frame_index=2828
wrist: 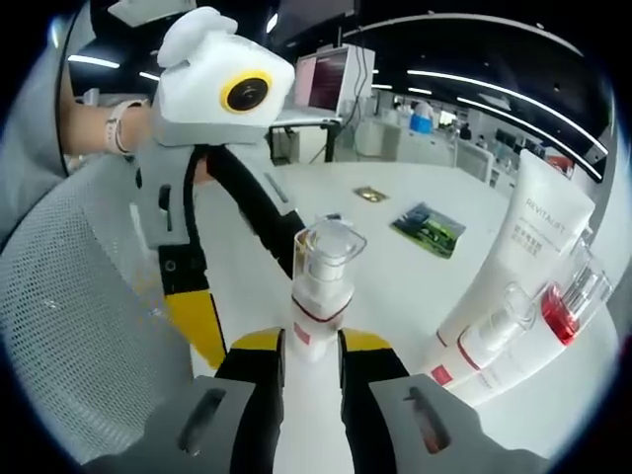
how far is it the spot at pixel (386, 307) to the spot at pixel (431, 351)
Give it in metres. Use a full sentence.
The segment joining the spot at pixel (386, 307) and the spot at pixel (431, 351) has a length of 0.072 m.
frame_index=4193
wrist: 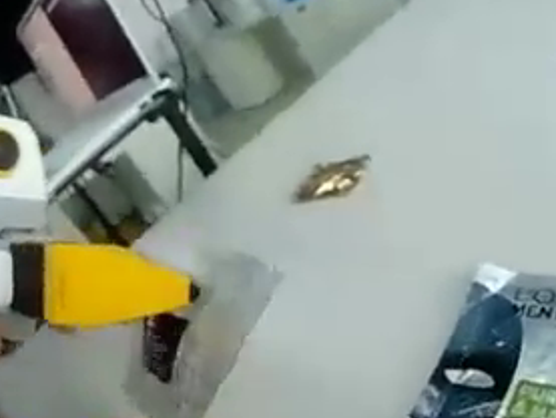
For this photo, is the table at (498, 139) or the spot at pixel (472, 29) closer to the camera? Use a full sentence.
Of the table at (498, 139) and the spot at pixel (472, 29), the one in front from the camera's view is the table at (498, 139).
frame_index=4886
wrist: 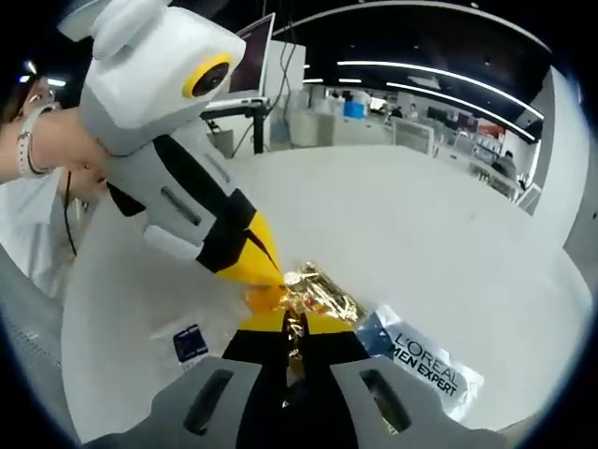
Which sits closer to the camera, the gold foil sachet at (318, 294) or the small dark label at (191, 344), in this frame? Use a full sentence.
Looking at the gold foil sachet at (318, 294) and the small dark label at (191, 344), the camera sits closer to the small dark label.
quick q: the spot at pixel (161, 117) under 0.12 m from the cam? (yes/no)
Yes
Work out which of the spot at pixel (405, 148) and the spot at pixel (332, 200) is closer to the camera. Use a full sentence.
Between the spot at pixel (405, 148) and the spot at pixel (332, 200), the lens is nearest to the spot at pixel (332, 200).
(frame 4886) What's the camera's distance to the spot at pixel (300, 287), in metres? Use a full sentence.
The spot at pixel (300, 287) has a depth from the camera of 0.144 m.
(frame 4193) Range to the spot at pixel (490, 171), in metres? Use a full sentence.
The range from the camera to the spot at pixel (490, 171) is 0.285 m.
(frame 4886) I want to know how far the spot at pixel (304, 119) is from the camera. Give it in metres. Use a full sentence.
The spot at pixel (304, 119) has a depth from the camera of 3.040 m.
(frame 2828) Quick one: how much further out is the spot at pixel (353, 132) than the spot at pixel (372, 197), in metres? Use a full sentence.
The spot at pixel (353, 132) is farther from the camera than the spot at pixel (372, 197) by 3.151 m.
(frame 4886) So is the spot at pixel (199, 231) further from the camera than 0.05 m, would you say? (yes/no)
Yes
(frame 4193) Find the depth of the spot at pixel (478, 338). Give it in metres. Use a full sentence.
In camera coordinates, the spot at pixel (478, 338) has a depth of 0.183 m.
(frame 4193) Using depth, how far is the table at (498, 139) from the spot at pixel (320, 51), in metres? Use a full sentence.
The distance of the table at (498, 139) from the spot at pixel (320, 51) is about 2.720 m.
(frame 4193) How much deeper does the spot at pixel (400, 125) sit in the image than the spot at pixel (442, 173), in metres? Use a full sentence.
The additional distance from the camera to the spot at pixel (400, 125), beyond the spot at pixel (442, 173), is 0.101 m.
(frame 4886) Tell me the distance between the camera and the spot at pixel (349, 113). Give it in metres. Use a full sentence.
Seen from the camera, the spot at pixel (349, 113) lies at a depth of 2.477 m.
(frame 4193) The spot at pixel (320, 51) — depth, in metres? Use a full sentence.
Relative to the camera, the spot at pixel (320, 51) sits at a depth of 2.824 m.
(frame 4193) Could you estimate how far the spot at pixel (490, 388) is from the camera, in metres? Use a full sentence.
The z-distance from the camera to the spot at pixel (490, 388) is 0.158 m.
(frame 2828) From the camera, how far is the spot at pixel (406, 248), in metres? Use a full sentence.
The distance between the lens and the spot at pixel (406, 248) is 0.293 m.
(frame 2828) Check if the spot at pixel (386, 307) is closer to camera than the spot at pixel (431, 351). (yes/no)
No
